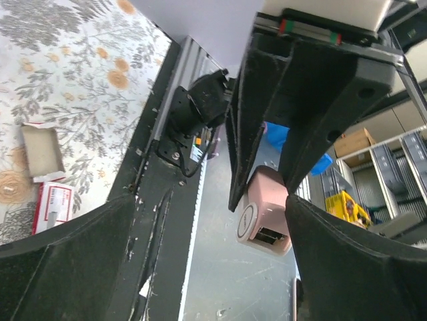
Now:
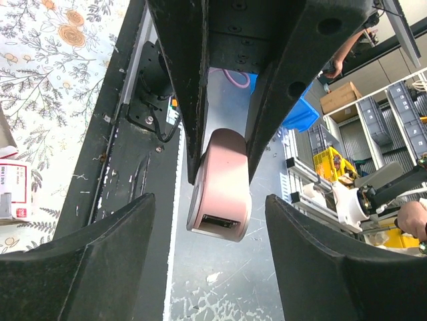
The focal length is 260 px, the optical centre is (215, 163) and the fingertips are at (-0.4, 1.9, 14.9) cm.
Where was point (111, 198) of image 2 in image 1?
[136, 225]
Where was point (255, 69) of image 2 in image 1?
[287, 122]
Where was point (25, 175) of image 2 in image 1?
[69, 197]
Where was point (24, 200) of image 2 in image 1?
[66, 219]
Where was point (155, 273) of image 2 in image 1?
[170, 301]
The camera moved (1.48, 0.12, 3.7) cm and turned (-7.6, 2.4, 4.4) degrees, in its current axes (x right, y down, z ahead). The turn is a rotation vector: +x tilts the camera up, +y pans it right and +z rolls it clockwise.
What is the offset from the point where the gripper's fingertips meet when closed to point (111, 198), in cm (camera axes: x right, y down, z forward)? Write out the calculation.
In image 1: (136, 225)
Lens distortion: small
With the camera's turn undone = (136, 225) rotated by (7.6, -2.4, -4.4) degrees = (130, 196)
Shift in x = 130 − 111 = 19 px
Pixels from centre = 130 − 215 = -85 px
Depth = (focal length × move right − pixels from centre × move ahead) ÷ shift = (260 × 1.48 − (-85) × 3.7) ÷ 19 = (384.8 − (-314.5)) ÷ 19 = 699.3 ÷ 19 = 36.8 cm
Right of the camera = (x − centre x) × depth ÷ focal length = (111 − 215) × 36.8 ÷ 260 = -14.7 cm
Down from the camera = (y − centre y) × depth ÷ focal length = (198 − 163) × 36.8 ÷ 260 = 5.0 cm
From the fingertips = (right, down, depth) − fingertips = (-14.7, 5.0, 36.8) − (-0.4, 1.9, 14.9) = (-14.3, 3.1, 21.9) cm
Between the fingers? no
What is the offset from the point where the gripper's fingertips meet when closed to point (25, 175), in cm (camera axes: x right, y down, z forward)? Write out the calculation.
In image 1: (69, 197)
Lens distortion: small
With the camera's turn undone = (69, 197) rotated by (7.6, -2.4, -4.4) degrees = (58, 174)
Shift in x = 58 − 25 = 33 px
Pixels from centre = 58 − 215 = -157 px
Depth = (focal length × move right − pixels from centre × move ahead) ÷ shift = (260 × 1.48 − (-157) × 3.7) ÷ 33 = (384.8 − (-580.9)) ÷ 33 = 965.7 ÷ 33 = 29.3 cm
Right of the camera ≈ -21.7 cm
Down from the camera ≈ 1.3 cm
From the fingertips = (right, down, depth) − fingertips = (-21.7, 1.3, 29.3) − (-0.4, 1.9, 14.9) = (-21.3, -0.6, 14.4) cm
Between the fingers? no
